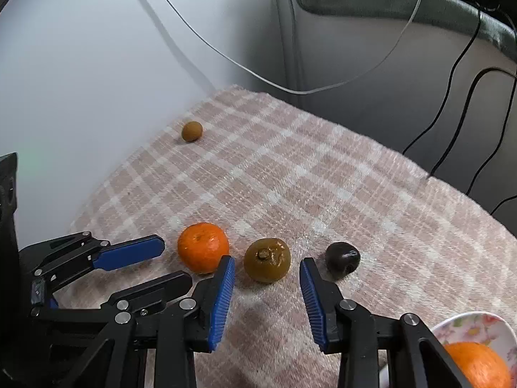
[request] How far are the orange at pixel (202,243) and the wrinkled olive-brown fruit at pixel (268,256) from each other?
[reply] About 4.6 centimetres apart.
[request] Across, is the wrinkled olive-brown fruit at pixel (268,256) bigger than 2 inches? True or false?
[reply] False.
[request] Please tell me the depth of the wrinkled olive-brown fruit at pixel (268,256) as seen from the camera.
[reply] Estimated at 13.9 centimetres.
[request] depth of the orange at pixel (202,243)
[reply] 14.5 centimetres or so.
